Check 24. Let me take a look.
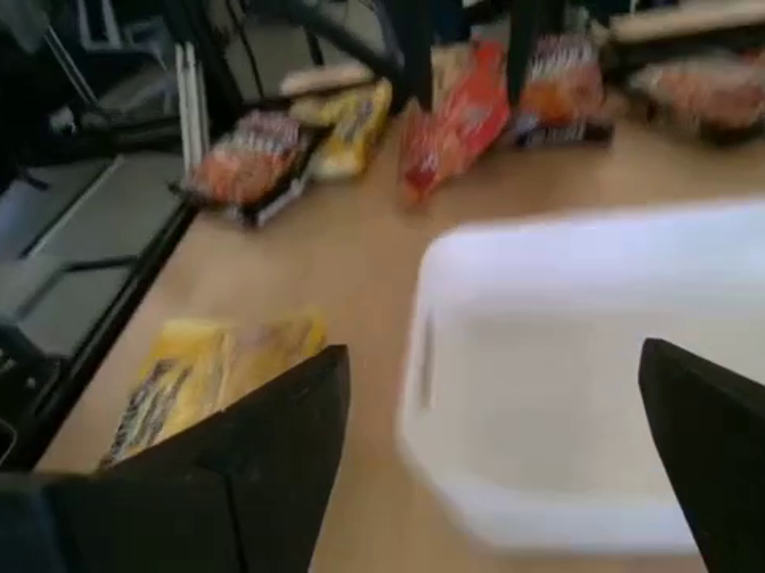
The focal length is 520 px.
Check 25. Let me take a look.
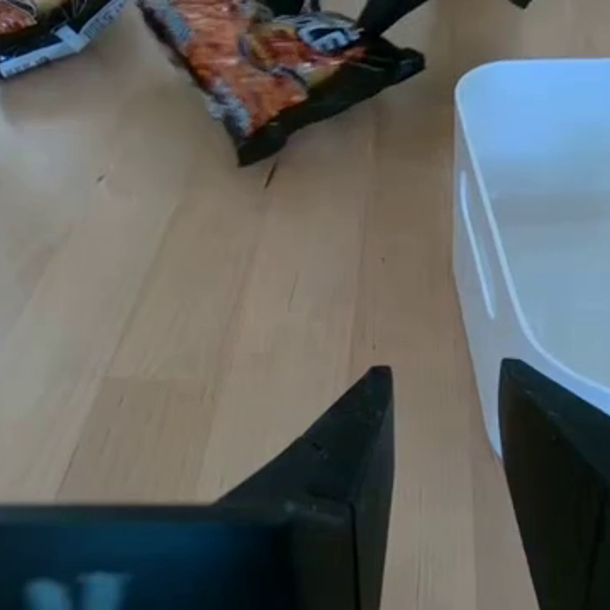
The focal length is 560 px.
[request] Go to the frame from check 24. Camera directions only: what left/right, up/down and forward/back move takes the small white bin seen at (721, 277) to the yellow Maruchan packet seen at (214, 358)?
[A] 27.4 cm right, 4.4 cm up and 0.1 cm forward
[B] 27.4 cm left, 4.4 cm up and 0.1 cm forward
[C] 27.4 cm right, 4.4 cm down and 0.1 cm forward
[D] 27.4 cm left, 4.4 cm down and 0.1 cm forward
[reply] D
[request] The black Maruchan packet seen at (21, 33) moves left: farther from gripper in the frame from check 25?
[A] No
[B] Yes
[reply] B
